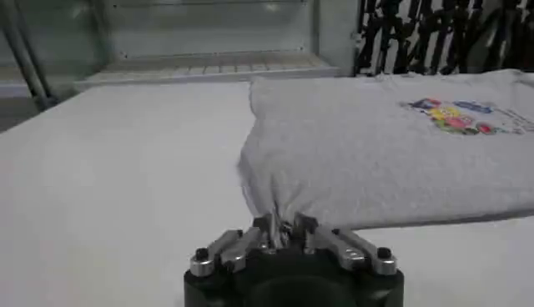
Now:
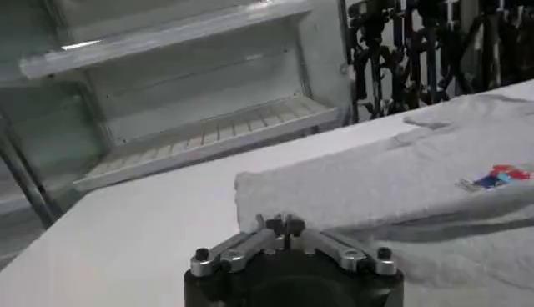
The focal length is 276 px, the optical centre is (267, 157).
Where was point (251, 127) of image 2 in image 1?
[253, 68]
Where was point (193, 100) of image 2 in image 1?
[202, 30]
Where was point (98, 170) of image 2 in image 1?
[97, 77]
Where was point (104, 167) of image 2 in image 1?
[104, 75]
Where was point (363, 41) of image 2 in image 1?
[380, 8]
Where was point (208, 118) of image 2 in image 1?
[212, 53]
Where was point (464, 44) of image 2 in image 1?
[476, 36]
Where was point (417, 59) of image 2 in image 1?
[427, 39]
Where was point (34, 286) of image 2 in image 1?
[48, 139]
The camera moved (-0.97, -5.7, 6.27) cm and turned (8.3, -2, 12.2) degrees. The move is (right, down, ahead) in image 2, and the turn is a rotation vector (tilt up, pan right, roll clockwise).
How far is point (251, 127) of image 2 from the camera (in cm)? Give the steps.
In image 1: (253, 68)
Lens distortion: small
Corrected for the turn = (253, 68) rotated by (-8.3, 2, -12.2) degrees = (249, 114)
Parallax in y = 114 - 127 = -13 px
Pixels from centre = 114 - 157 = -43 px
Depth = (focal length * move down - pixels from centre * move ahead) / parallax = (276 * (-5.7) - (-43) * 6.27) / (-13) = (-1573.2 - (-269.61)) / (-13) = -1303.59 / (-13) = 100.3 cm
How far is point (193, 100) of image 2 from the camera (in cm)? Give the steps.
In image 1: (202, 30)
Lens distortion: small
Corrected for the turn = (202, 30) rotated by (-8.3, 2, -12.2) degrees = (195, 91)
Parallax in y = 91 - 100 = -9 px, too small to triangulate
Depth by eye ≈ 122.0 cm
